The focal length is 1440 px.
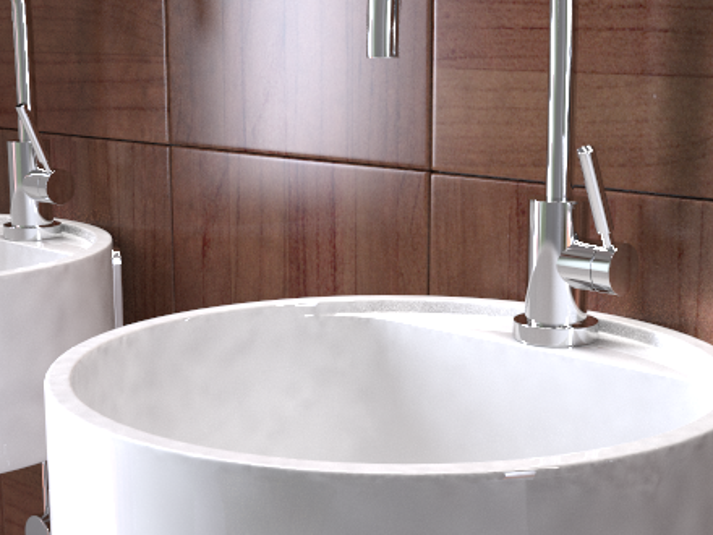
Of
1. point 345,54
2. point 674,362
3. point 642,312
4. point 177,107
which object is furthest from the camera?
point 177,107

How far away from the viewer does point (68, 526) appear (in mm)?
771

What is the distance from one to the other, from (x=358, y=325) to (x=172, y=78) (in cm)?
37

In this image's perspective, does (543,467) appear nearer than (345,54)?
Yes

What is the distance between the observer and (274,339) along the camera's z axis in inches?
40.9

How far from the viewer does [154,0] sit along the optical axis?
4.28 ft

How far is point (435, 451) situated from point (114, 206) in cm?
51

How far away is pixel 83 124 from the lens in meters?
1.41

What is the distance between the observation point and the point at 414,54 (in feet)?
3.59

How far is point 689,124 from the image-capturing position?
94cm

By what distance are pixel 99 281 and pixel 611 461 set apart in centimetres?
68

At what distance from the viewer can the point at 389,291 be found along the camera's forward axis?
3.76 feet

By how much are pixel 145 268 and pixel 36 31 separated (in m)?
0.28

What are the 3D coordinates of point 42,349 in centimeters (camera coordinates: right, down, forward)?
(-26, 7, 119)

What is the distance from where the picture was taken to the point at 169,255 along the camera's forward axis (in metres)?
1.34

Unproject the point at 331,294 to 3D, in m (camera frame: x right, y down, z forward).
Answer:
(-0.02, 0.02, 1.19)

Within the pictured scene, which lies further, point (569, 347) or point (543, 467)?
point (569, 347)

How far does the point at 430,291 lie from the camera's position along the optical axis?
1.11 m

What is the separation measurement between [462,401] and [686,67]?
268 millimetres

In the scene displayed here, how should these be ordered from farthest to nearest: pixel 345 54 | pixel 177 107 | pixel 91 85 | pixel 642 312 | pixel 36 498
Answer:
pixel 36 498 → pixel 91 85 → pixel 177 107 → pixel 345 54 → pixel 642 312

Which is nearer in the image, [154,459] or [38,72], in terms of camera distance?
[154,459]

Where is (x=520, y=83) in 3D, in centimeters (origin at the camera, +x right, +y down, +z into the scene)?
(12, -13, 103)

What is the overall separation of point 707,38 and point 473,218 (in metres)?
0.23
